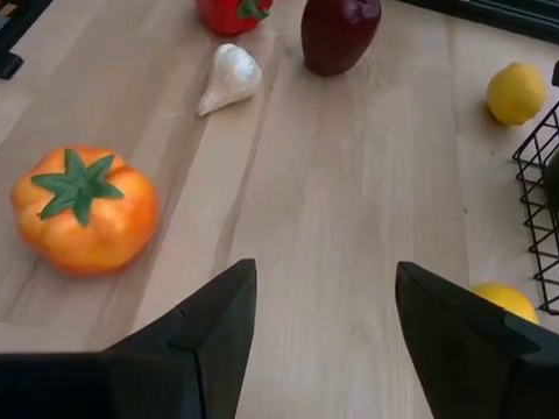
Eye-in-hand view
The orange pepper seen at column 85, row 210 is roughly 7.5 centimetres across.
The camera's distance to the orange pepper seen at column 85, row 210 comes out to 20.7 centimetres.
